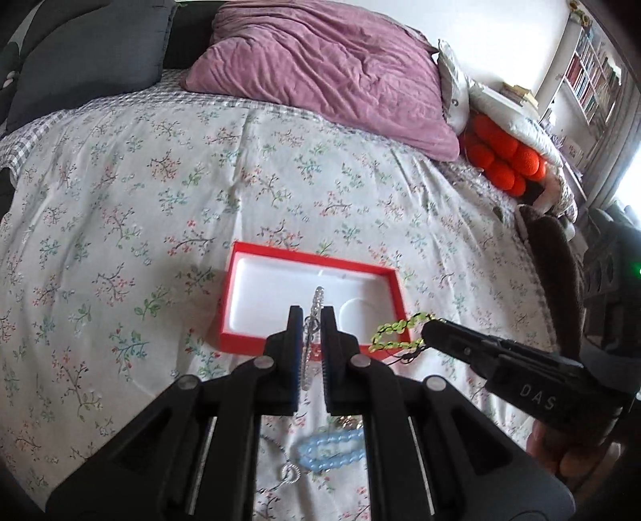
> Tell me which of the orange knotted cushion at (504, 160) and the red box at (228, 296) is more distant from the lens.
The orange knotted cushion.
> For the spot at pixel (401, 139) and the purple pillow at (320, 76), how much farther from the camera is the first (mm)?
Around 109 millimetres.
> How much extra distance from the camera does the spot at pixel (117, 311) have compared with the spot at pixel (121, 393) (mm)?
Around 41 millimetres.
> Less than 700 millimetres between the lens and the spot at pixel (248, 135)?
Yes.
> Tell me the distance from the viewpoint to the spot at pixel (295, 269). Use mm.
Around 247 millimetres.
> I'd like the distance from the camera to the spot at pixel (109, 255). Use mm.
Around 216 millimetres.
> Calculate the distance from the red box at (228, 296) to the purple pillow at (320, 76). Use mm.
Around 566 millimetres.
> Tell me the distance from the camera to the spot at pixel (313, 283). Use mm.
Around 249 millimetres.
